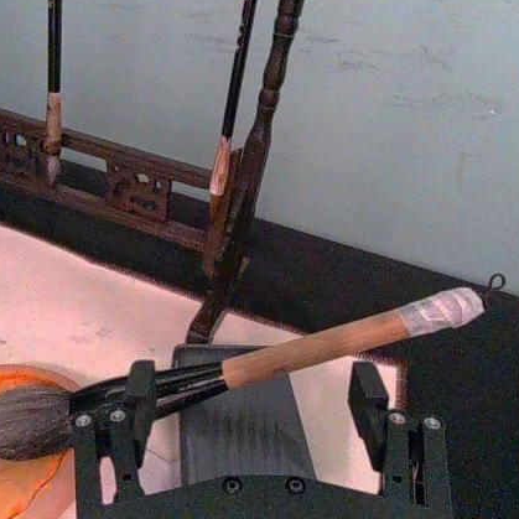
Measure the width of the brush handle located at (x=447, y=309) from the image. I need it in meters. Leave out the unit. 0.013
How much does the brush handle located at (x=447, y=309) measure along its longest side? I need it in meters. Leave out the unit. 0.115
